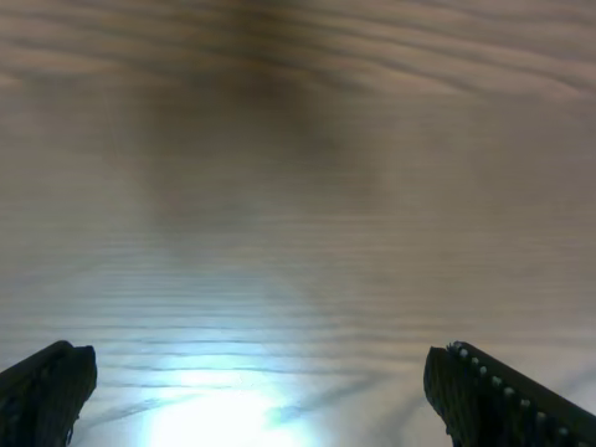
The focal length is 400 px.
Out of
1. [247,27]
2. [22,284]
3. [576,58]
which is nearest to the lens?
[22,284]

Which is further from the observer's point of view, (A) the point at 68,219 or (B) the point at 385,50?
(B) the point at 385,50

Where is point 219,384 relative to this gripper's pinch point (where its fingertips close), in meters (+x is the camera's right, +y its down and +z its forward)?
(-0.038, 0.061, 0.141)

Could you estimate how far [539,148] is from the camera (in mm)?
289

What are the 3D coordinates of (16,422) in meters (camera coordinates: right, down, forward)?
(-0.050, 0.035, 0.067)

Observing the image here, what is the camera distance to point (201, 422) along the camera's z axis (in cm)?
23.3

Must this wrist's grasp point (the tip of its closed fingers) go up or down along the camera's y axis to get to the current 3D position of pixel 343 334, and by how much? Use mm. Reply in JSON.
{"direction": "down", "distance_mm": 35}

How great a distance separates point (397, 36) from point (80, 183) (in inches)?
8.48

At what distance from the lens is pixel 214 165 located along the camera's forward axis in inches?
9.27

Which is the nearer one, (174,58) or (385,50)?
(174,58)

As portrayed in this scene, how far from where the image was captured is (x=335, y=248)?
0.831 ft

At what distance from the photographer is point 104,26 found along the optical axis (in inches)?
8.70

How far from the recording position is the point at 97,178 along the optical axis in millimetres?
220

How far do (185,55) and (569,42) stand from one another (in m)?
0.263

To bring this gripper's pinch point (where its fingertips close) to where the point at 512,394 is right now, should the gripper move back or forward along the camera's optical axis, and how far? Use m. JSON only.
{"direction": "back", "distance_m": 0.021}

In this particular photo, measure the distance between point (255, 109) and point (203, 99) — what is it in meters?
0.031

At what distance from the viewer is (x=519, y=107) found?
0.285 m

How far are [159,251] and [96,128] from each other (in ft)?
0.258

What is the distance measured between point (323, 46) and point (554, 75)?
0.166 metres

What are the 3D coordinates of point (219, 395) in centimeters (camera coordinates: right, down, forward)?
(-4.7, 10.2, 23.5)

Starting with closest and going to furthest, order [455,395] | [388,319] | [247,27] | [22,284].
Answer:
[455,395], [22,284], [247,27], [388,319]

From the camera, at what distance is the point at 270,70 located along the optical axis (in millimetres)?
244

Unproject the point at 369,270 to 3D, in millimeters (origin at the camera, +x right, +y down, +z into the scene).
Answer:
(44, 29, 259)

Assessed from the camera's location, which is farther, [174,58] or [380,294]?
[380,294]

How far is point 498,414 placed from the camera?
77mm

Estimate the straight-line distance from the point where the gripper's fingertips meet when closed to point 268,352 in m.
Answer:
0.155

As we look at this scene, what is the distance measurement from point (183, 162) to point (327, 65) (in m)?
0.108
